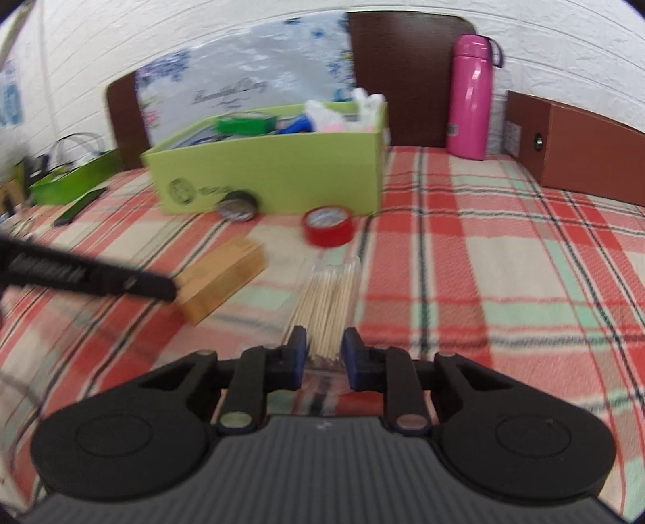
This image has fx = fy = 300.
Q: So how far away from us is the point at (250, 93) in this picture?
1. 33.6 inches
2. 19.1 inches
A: 2. 19.1 inches
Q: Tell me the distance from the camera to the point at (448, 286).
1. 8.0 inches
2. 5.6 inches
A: 1. 8.0 inches
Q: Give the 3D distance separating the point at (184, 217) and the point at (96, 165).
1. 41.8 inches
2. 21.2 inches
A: 2. 21.2 inches
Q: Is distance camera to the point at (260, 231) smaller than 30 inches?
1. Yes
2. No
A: 1. Yes
